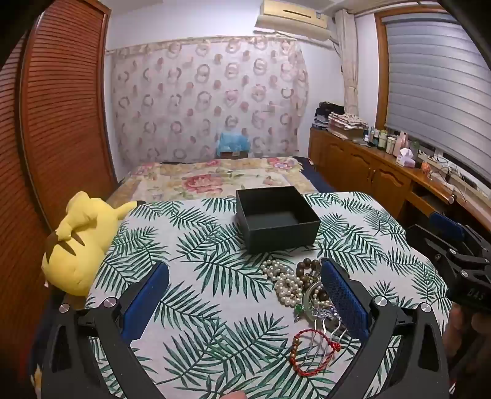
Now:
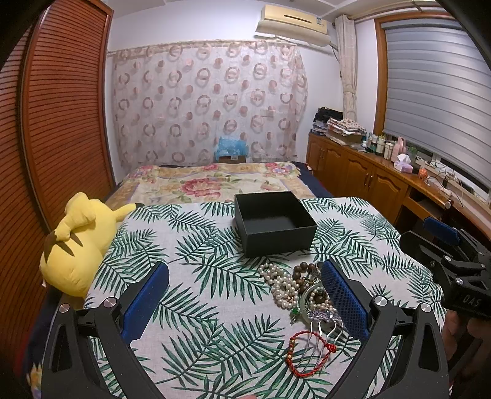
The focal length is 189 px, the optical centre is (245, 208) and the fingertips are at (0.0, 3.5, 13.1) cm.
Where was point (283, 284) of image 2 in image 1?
[286, 281]
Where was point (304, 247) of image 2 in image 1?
[307, 243]
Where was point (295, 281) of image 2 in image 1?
[299, 278]
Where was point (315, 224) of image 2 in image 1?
[318, 219]
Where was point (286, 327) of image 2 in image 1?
[290, 325]
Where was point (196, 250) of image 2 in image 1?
[198, 247]
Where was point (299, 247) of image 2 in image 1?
[302, 243]
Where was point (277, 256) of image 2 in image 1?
[280, 252]
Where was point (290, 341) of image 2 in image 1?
[293, 339]
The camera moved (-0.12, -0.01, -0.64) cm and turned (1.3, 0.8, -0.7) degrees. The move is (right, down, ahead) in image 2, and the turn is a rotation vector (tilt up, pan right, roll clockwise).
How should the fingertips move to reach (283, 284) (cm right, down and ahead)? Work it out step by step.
Same point in image 1: (286, 281)
Lens distortion: small
Corrected for the turn = (286, 281) rotated by (-1.3, -0.8, 0.7) degrees = (283, 286)
Parallax in y = 286 - 284 = 2 px, too small to triangulate
Depth by eye: about 26.6 cm
Right of the camera: about 5.7 cm
Down from the camera: about 11.4 cm
Offset = (right, down, depth) - fingertips = (5.7, 11.4, 26.6) - (0.0, 3.5, 13.1) = (5.7, 7.9, 13.5) cm
Would closing now pinch that exact spot? no
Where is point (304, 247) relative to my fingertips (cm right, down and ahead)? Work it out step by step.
Same point in image 1: (307, 243)
Lens distortion: small
Corrected for the turn = (307, 243) rotated by (-1.3, -0.8, 0.7) degrees = (304, 248)
Parallax in y = 248 - 247 = 1 px, too small to triangulate
Depth by eye: about 33.4 cm
Right of the camera: about 10.9 cm
Down from the camera: about 7.2 cm
Offset = (right, down, depth) - fingertips = (10.9, 7.2, 33.4) - (0.0, 3.5, 13.1) = (10.9, 3.7, 20.3) cm
Would closing now pinch that exact spot? no
